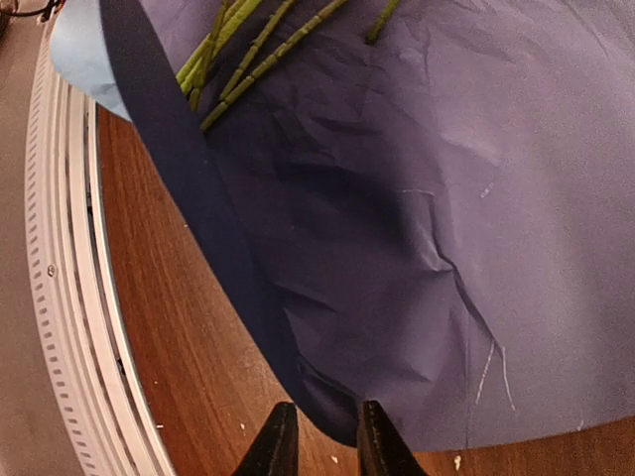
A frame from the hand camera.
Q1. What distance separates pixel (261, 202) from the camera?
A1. The depth is 171mm.

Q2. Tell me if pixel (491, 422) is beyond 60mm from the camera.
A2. Yes.

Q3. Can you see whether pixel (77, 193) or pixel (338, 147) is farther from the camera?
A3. Pixel (77, 193) is farther.

